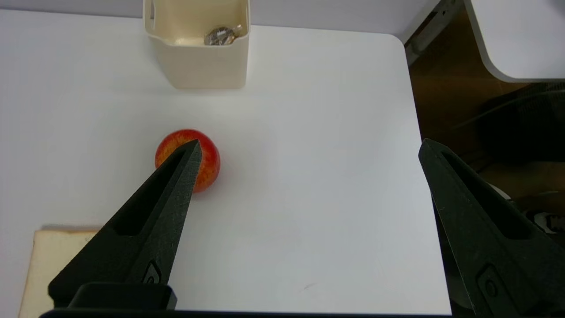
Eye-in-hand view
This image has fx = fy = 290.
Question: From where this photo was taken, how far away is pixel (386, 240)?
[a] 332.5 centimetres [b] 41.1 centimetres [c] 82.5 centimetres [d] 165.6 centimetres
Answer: [b]

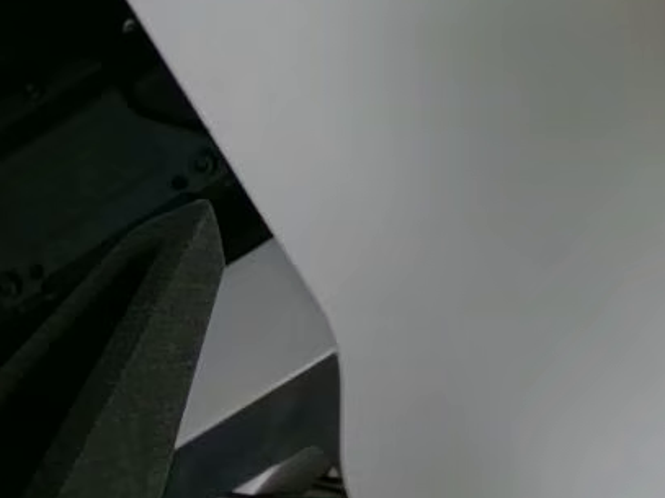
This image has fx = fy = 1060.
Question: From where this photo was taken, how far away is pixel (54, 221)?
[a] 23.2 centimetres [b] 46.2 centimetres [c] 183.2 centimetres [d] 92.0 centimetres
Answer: [b]

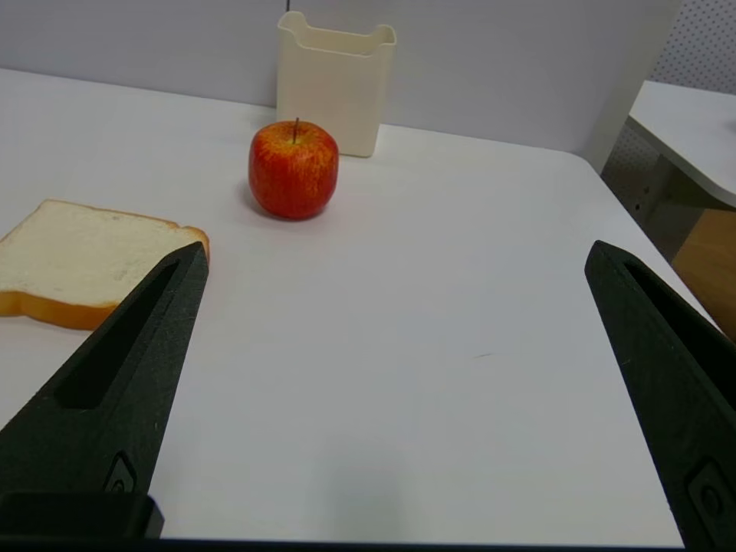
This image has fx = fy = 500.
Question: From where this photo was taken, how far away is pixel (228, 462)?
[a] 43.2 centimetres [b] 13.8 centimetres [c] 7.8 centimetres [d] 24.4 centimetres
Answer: [d]

